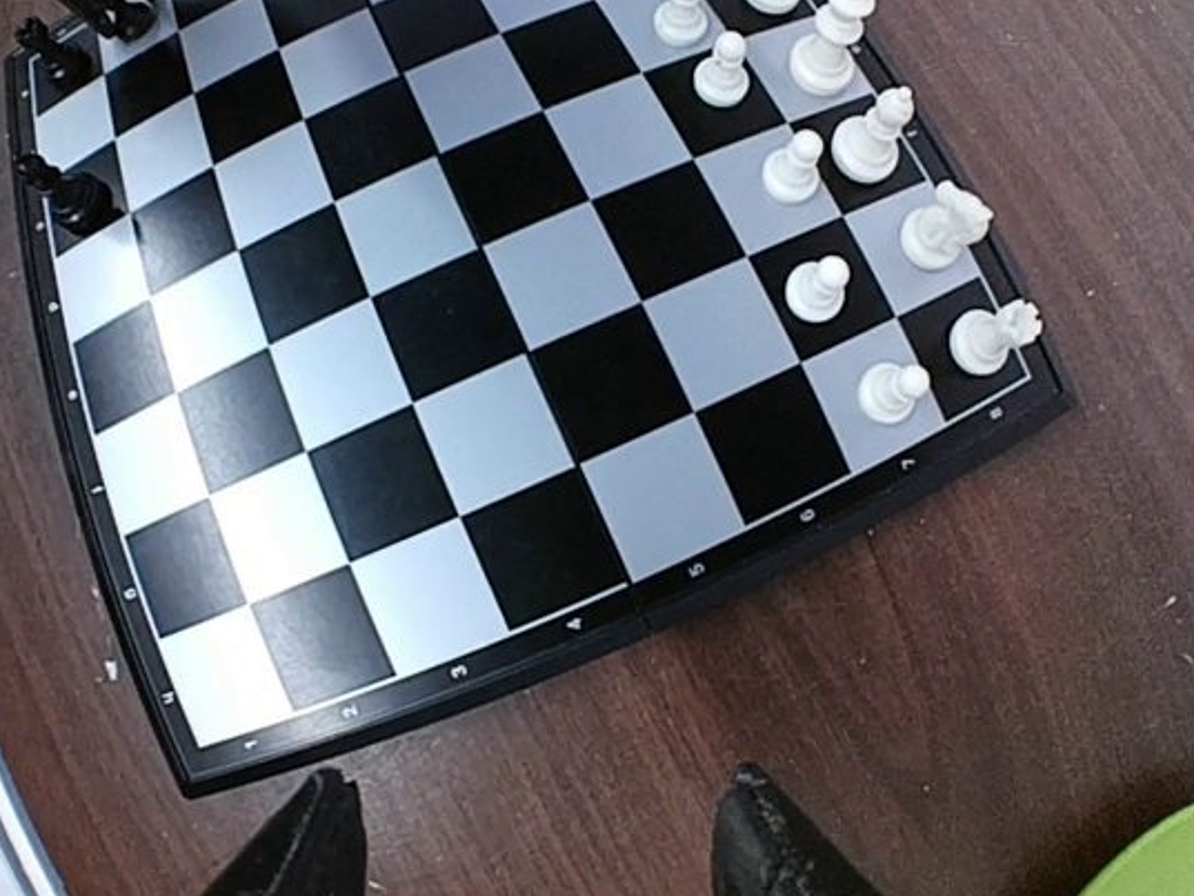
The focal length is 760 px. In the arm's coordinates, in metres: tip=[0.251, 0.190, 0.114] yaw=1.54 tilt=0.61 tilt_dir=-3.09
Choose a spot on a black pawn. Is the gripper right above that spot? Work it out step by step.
Black pawn: at (70, 63)
Spot straight below the gripper: (557, 679)
Error right in the image: about -0.166 m
Error up in the image: about 0.200 m
Image right, in the arm's axes = (cos(yaw), sin(yaw)) = (cos(1.54), sin(1.54)) = (0.031, 1.000)
Image up, in the arm's axes = (-sin(yaw), cos(yaw)) = (-1.000, 0.031)
Move = error right * image right + error up * image up = -0.166 * (0.031, 1.000) + 0.200 * (-1.000, 0.031) = (-0.205, -0.160) m
Goal = tip + move = (0.251, 0.190) + (-0.205, -0.160) = (0.046, 0.030) m
Distance to move = sqrt((-0.205)^2 + (-0.160)^2) = 0.260 m
Lined up (within 0.02 m)? 0.260 >= 0.02, so no
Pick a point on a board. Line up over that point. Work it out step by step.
Board: at (445, 396)
Spot straight below the gripper: (557, 679)
Error right in the image: about -0.026 m
Error up in the image: about 0.075 m
Image right, in the arm's axes = (cos(yaw), sin(yaw)) = (cos(1.54), sin(1.54)) = (0.031, 1.000)
Image up, in the arm's axes = (-sin(yaw), cos(yaw)) = (-1.000, 0.031)
Move = error right * image right + error up * image up = -0.026 * (0.031, 1.000) + 0.075 * (-1.000, 0.031) = (-0.076, -0.024) m
Goal = tip + move = (0.251, 0.190) + (-0.076, -0.024) = (0.175, 0.166) m
Distance to move = sqrt((-0.076)^2 + (-0.024)^2) = 0.080 m
Lined up before the move (within 0.02 m)? 0.080 >= 0.02, so no
